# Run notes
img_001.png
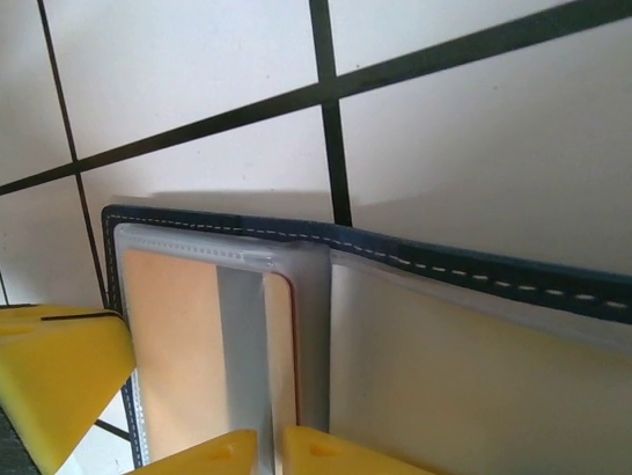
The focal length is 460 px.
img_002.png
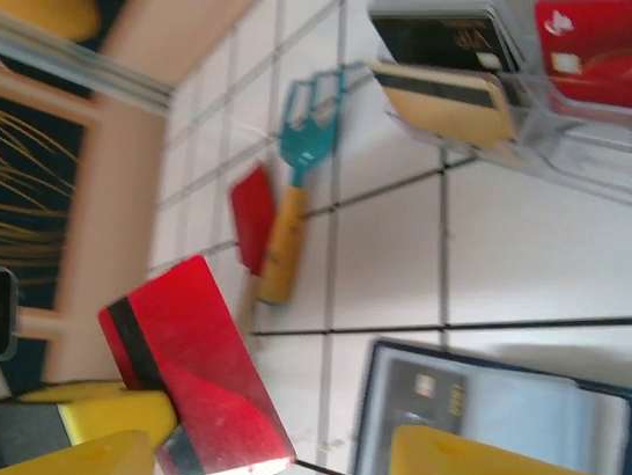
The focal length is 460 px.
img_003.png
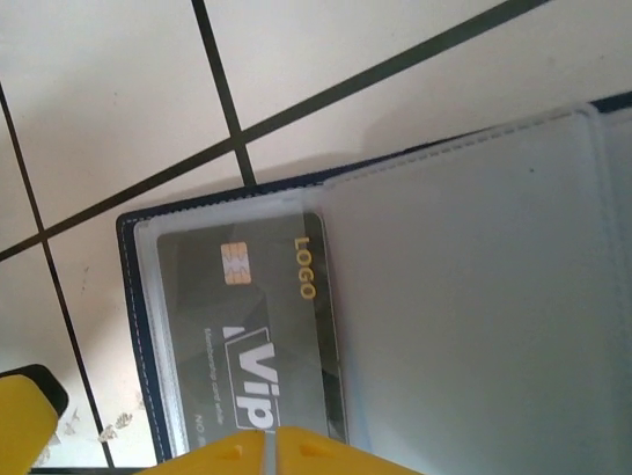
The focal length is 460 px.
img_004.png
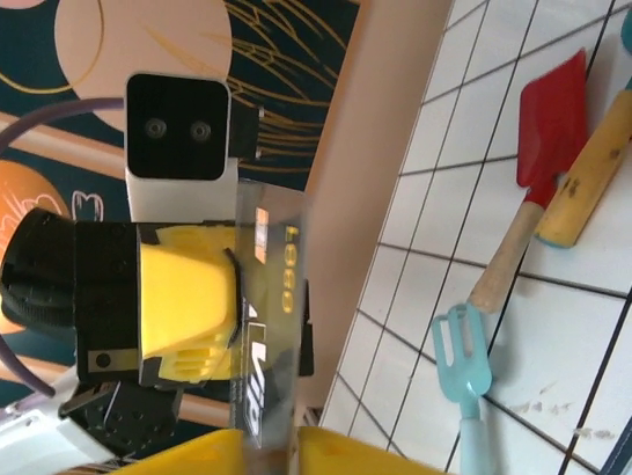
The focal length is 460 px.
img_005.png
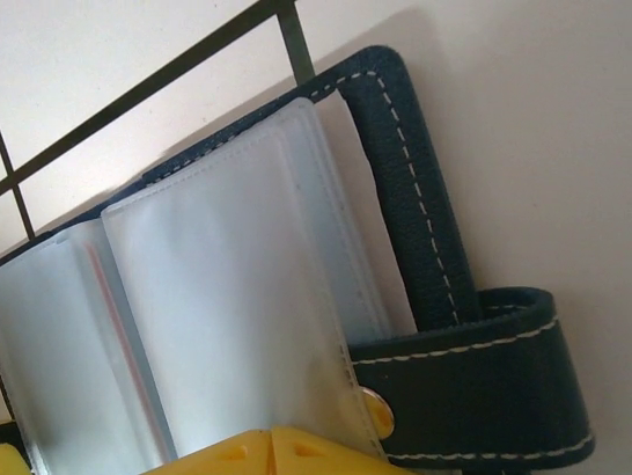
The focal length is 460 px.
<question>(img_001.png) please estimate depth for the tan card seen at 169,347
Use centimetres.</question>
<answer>~11.6 cm</answer>
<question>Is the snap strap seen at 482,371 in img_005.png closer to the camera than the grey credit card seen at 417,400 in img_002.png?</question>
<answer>yes</answer>
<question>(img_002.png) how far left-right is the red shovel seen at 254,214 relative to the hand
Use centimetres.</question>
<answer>left: 1.0 cm</answer>
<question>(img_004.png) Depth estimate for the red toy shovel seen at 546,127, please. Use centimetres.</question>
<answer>~34.9 cm</answer>
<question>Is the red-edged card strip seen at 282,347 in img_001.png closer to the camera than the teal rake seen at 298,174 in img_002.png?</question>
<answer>yes</answer>
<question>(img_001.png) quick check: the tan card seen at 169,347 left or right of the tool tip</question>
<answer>left</answer>
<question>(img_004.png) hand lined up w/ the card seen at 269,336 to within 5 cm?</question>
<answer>yes</answer>
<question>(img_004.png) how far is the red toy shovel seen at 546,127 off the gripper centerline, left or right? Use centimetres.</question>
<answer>right: 21.7 cm</answer>
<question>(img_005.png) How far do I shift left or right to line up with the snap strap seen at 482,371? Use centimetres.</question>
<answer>right: 3.0 cm</answer>
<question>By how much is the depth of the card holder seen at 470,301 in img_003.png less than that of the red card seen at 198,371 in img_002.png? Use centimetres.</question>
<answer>7.8 cm</answer>
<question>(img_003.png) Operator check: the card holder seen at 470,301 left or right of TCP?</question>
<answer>right</answer>
